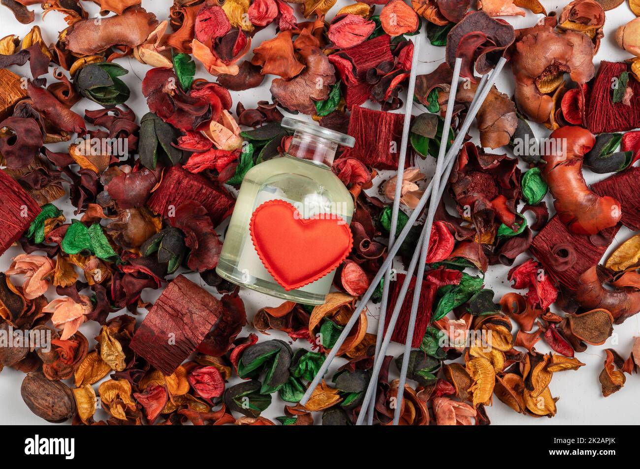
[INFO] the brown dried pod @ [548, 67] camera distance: 37.1 cm
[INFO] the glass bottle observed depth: 35.1 cm
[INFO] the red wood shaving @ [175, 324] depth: 36.7 cm
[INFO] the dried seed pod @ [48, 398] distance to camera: 38.1 cm
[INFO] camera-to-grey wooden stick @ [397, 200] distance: 36.9 cm
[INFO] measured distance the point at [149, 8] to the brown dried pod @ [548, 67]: 22.2 cm
